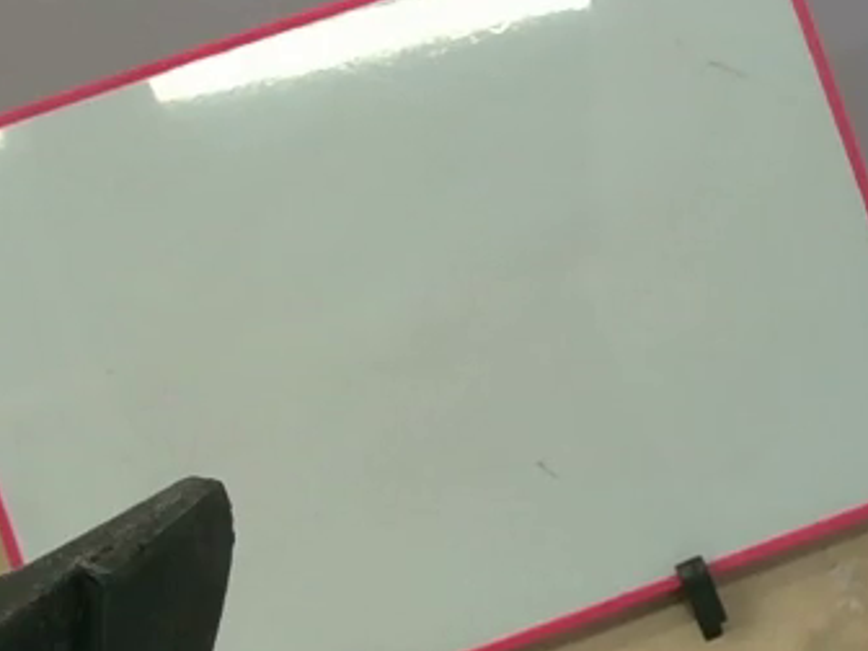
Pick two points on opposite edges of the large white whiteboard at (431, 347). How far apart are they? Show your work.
Real size ≈ 29.1 cm
Opposite edges: (315, 15), (532, 635)
Size in pixels = √((532 − 315)² + (635 − 15)²) = 657 px
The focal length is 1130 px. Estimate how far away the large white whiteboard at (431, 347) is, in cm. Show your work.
Depth = focal length × real size ÷ size in pixels = 1130 × 29.1 ÷ 657 = 50.1 cm
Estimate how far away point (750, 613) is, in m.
0.512
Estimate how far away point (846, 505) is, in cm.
50.8
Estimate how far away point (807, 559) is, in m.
0.529
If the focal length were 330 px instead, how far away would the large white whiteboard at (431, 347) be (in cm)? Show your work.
Depth = focal length × real size ÷ size in pixels = 330 × 29.1 ÷ 657 = 14.6 cm
